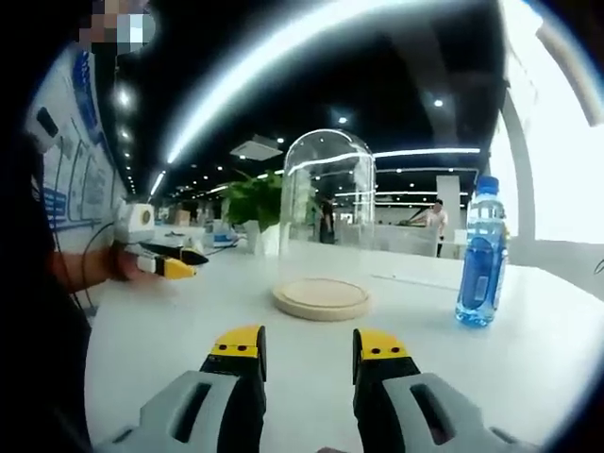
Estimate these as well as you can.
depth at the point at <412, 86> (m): 1.965
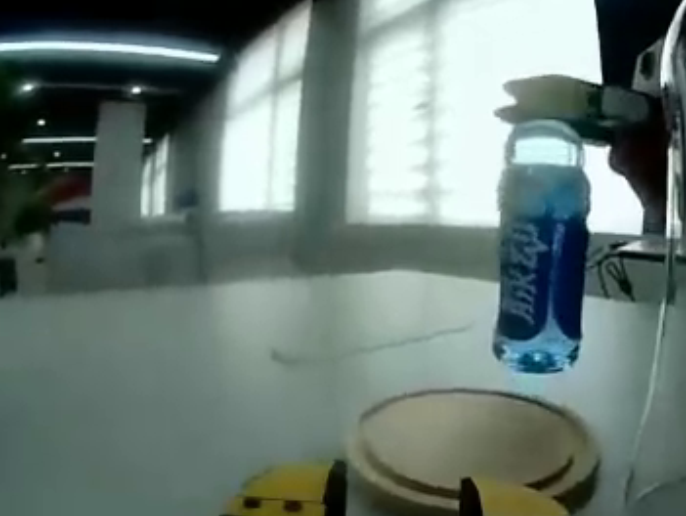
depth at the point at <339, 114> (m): 2.575
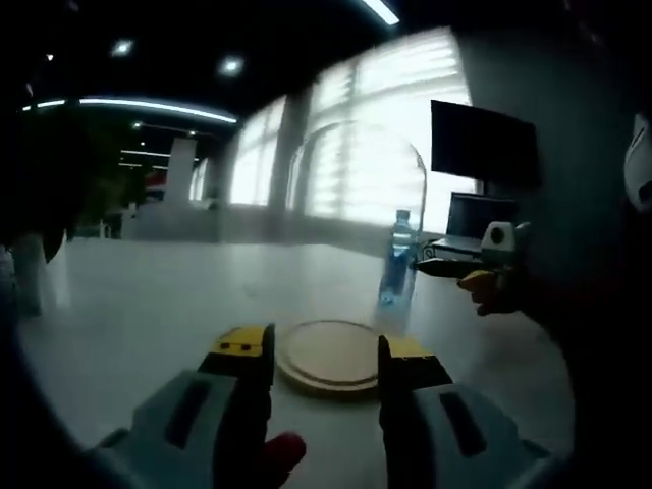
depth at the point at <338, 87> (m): 2.075
